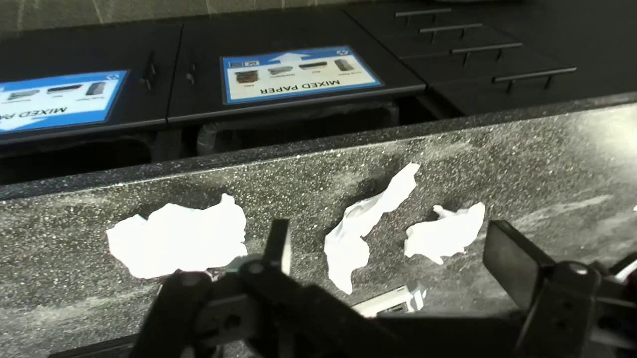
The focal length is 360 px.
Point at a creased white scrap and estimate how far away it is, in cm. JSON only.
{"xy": [439, 237], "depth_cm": 60.8}
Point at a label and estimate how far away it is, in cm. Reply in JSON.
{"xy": [299, 72], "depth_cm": 71.7}
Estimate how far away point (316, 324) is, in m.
0.084
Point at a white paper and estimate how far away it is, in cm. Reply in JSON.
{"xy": [189, 239], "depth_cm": 49.7}
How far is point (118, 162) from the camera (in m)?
0.637
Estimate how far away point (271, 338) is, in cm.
10.9
